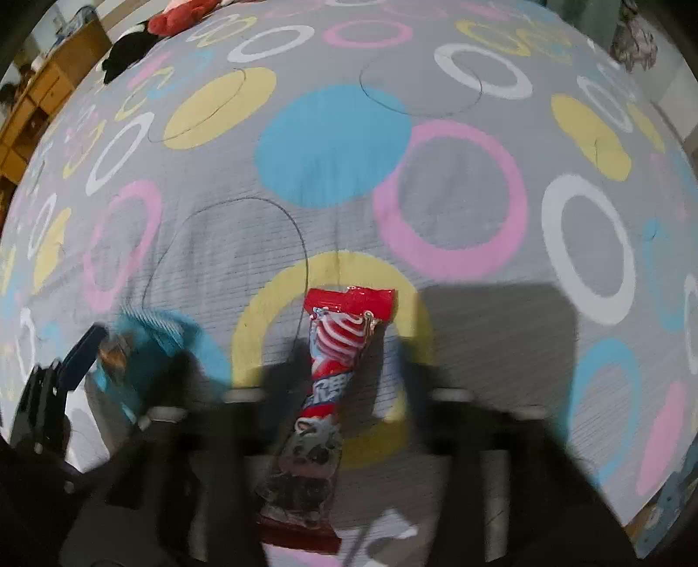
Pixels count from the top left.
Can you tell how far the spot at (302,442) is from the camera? 7.9 cm
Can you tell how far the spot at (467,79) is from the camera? 16.6 cm
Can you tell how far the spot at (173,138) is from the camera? 16.9 cm
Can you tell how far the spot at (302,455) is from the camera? 7.7 cm
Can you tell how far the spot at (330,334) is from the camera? 10.3 cm
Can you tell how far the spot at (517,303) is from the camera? 11.8 cm
